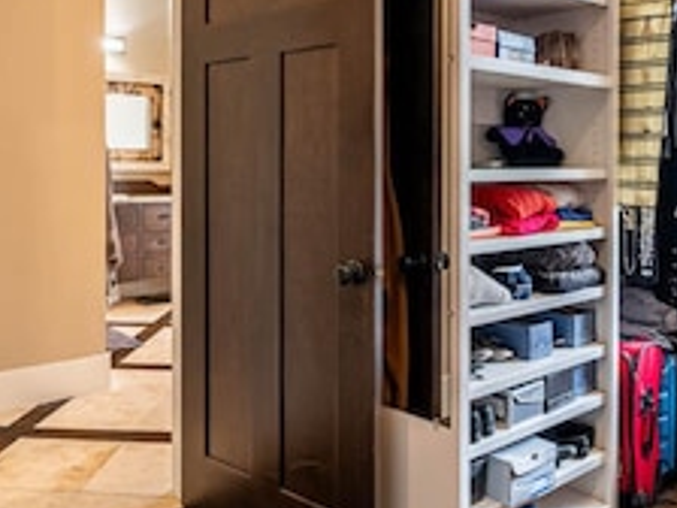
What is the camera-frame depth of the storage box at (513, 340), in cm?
204.8
